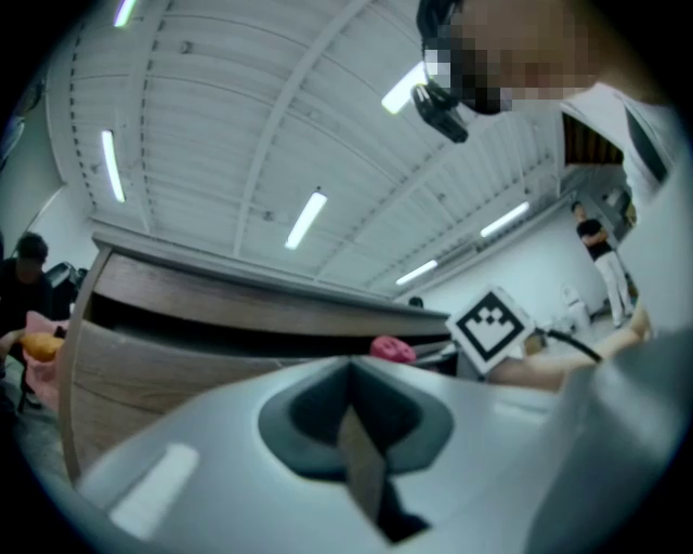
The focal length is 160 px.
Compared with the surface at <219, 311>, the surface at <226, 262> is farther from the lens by 2.81 m.
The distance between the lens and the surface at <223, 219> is 2.32 m.
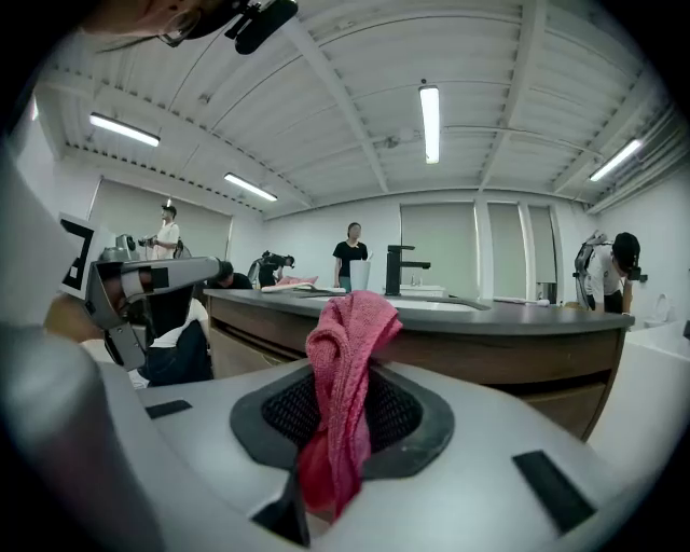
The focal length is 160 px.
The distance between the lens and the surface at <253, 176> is 2.57 m.
